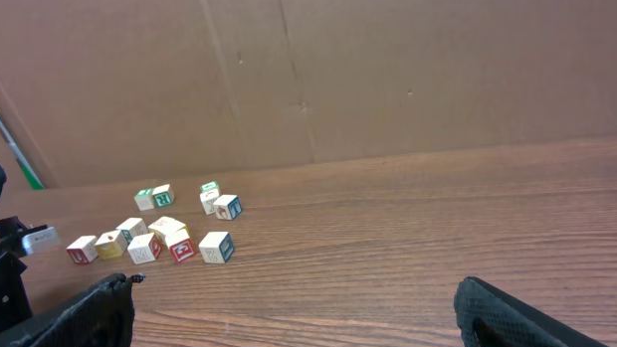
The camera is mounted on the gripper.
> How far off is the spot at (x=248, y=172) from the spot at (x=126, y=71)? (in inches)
approx. 13.2 in
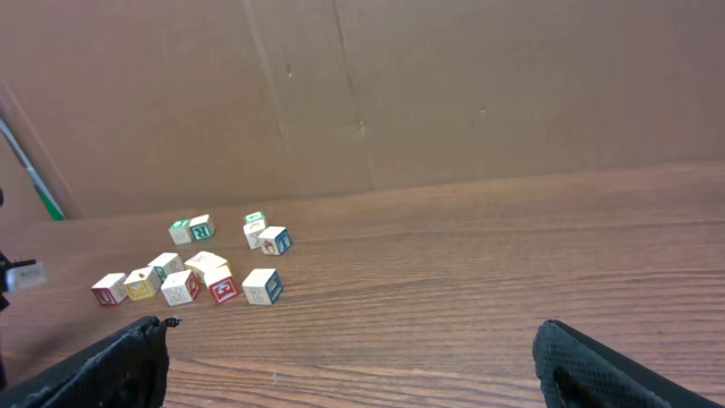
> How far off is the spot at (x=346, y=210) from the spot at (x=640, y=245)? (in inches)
approx. 15.5 in
